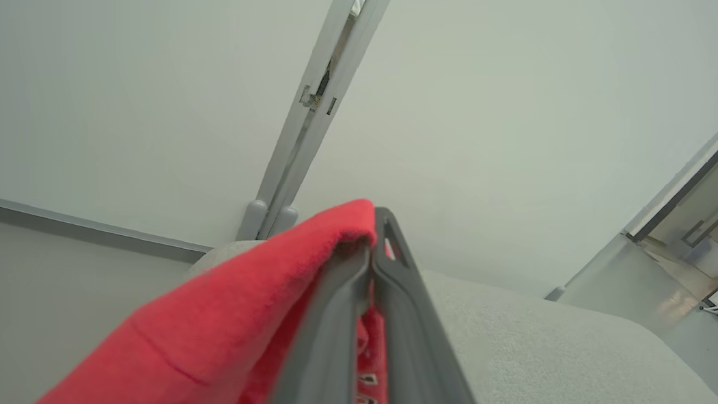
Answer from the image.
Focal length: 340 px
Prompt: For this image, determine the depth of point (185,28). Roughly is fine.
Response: approx. 52 cm

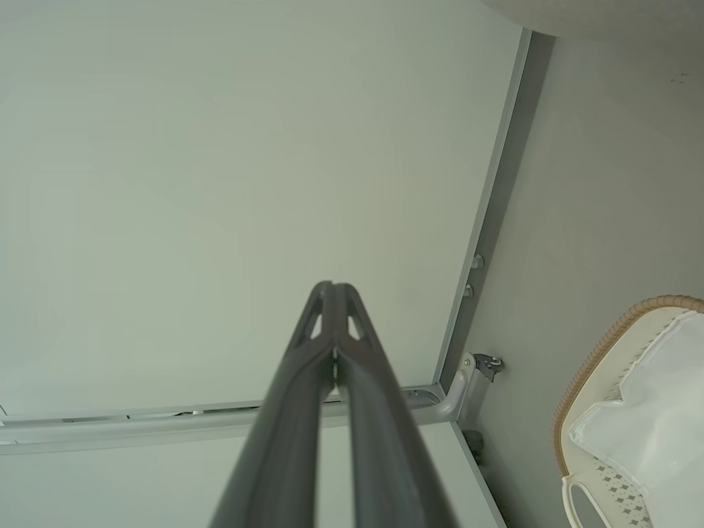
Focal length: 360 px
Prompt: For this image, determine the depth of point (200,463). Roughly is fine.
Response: approx. 78 cm

